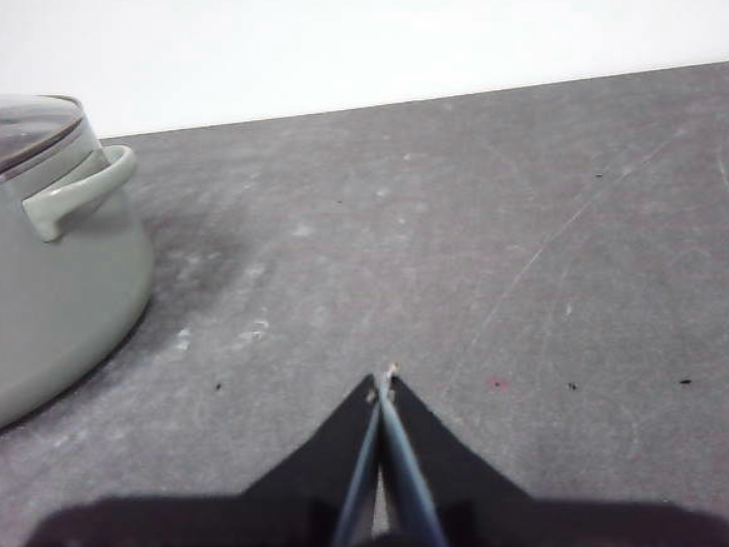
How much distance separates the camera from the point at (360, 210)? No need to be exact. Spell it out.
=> four hundred ninety-seven millimetres
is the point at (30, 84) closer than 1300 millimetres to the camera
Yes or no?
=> yes
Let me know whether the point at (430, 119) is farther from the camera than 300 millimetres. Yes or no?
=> yes
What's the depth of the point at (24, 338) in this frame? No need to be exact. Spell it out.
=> three hundred millimetres
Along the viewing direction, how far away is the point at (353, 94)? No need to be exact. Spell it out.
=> seven hundred sixty-five millimetres
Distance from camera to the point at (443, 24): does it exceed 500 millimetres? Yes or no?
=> yes
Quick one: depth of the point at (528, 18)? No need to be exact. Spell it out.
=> six hundred eighty-one millimetres
